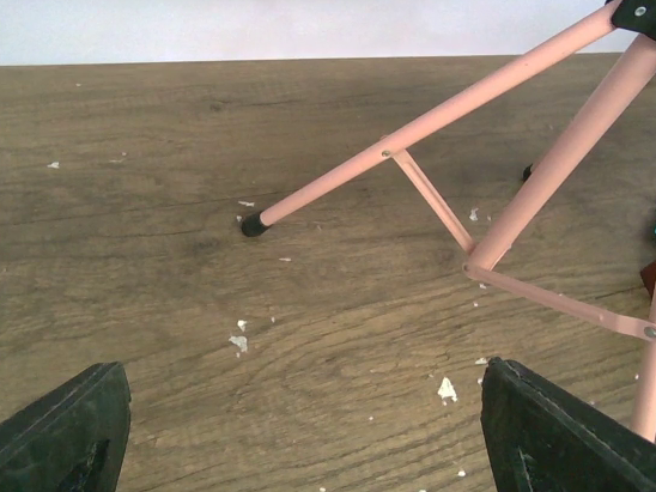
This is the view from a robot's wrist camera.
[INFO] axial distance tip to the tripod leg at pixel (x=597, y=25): 6.9 in
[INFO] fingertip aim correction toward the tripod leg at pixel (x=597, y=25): right by 5.7 in, then up by 2.4 in
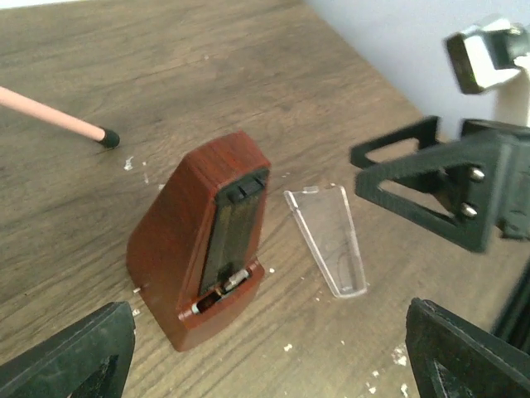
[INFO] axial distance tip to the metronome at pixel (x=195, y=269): 3.7 in
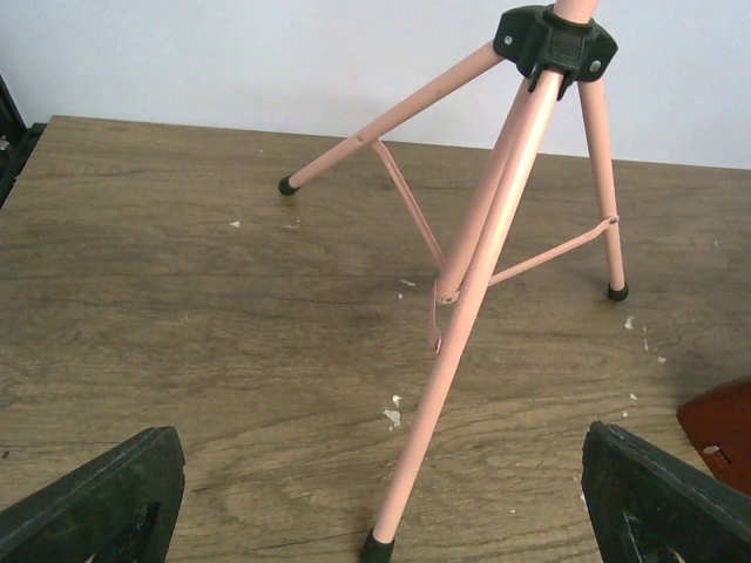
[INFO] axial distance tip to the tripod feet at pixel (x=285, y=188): 16.5 in
